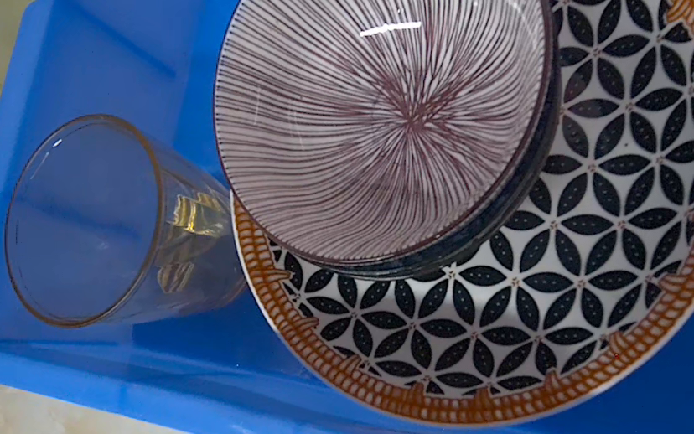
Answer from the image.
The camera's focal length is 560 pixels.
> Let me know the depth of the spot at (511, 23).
approx. 17.6 cm
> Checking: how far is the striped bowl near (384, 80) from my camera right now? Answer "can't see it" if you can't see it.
approx. 21.8 cm
